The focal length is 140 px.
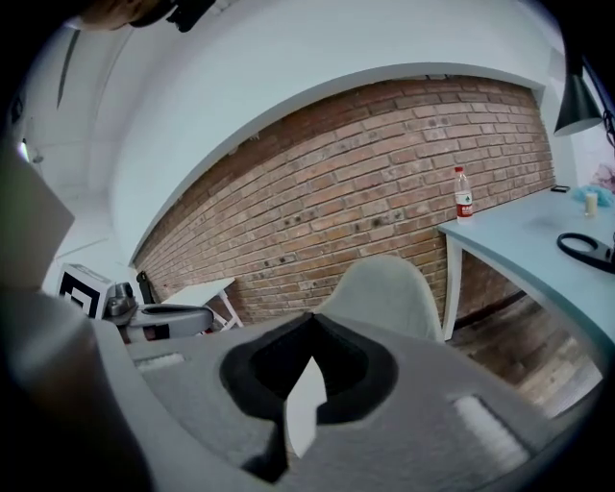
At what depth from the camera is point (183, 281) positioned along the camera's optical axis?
1.173m

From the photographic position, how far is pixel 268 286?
0.860 m

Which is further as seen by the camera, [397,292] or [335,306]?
[335,306]

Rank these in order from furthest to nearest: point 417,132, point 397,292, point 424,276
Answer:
point 424,276 > point 417,132 > point 397,292

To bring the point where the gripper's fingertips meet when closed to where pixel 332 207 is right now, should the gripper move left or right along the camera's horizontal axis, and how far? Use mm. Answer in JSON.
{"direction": "right", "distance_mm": 108}

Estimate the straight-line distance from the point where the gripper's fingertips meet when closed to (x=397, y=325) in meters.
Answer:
0.421

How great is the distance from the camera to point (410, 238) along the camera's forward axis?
22.69 inches

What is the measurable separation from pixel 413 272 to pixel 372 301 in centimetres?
17.2

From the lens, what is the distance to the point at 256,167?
2.144 ft

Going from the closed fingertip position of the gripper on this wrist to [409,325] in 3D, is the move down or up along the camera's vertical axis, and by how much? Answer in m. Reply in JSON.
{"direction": "down", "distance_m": 0.172}

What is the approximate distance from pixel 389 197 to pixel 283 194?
0.473 meters

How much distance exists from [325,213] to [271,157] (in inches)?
14.76

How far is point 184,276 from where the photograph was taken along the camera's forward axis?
44.50 inches

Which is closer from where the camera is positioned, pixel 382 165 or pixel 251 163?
pixel 382 165

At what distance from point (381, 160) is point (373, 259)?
41.5 cm

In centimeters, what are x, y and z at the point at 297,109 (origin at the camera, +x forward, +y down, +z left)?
(48.1, -56.4, 5.3)

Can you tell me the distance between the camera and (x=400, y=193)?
53.7 centimetres

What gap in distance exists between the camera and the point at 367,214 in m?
0.599

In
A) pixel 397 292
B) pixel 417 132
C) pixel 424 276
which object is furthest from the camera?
pixel 424 276

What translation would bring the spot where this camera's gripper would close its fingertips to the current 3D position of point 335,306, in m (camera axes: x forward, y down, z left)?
(0.397, 0.178, -0.102)

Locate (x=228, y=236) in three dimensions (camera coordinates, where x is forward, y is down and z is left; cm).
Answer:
(82.7, -3.9, 50.4)

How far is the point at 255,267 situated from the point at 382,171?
83.5 centimetres

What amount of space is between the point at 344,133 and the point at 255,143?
0.430 metres

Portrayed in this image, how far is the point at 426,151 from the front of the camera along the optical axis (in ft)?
1.480

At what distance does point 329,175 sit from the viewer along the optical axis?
58.9 cm

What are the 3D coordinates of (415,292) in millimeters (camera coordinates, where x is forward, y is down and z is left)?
(301, 121, -259)
